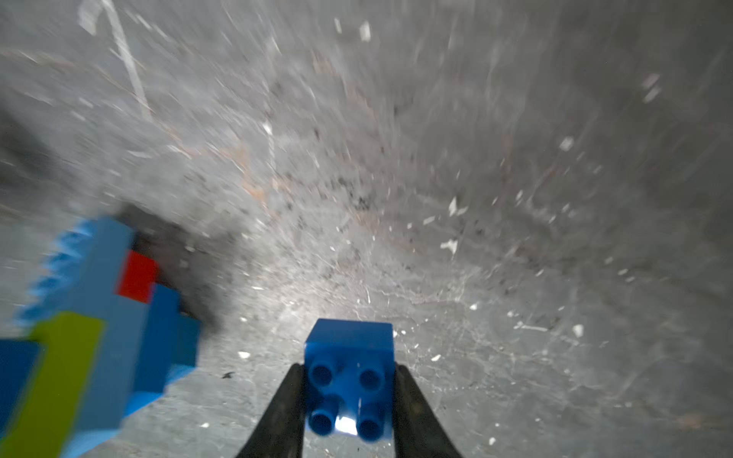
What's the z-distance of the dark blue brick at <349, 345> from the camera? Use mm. Approximately 86 mm.
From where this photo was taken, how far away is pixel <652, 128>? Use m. Maybe 0.157 m.
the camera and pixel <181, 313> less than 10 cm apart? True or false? false
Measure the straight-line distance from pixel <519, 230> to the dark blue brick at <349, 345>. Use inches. I'd say 5.7 in.
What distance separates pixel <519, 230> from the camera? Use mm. Somewhere near 172 mm.
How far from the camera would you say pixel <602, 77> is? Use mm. It's roughly 152 mm from the lens.
